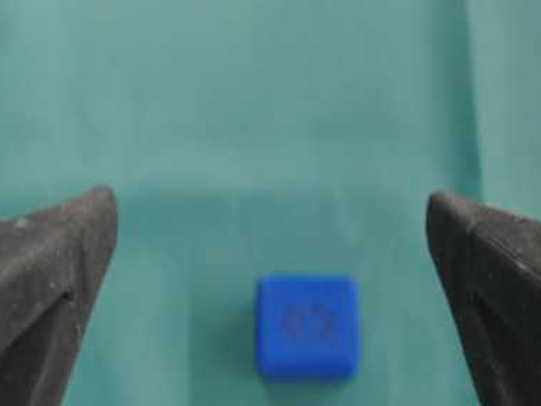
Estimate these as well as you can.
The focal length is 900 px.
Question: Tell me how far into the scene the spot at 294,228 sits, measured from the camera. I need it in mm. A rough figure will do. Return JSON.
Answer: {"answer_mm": 392}

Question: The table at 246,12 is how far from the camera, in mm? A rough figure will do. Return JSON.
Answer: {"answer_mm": 424}

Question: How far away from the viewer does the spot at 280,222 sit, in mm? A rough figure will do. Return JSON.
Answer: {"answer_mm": 393}

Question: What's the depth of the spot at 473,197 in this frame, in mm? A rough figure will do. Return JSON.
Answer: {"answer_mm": 396}

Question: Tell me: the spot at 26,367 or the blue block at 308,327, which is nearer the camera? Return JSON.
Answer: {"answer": "spot at 26,367"}

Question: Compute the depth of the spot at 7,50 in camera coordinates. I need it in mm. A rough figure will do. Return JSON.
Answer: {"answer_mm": 418}

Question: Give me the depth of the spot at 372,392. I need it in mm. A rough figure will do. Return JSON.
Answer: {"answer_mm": 371}

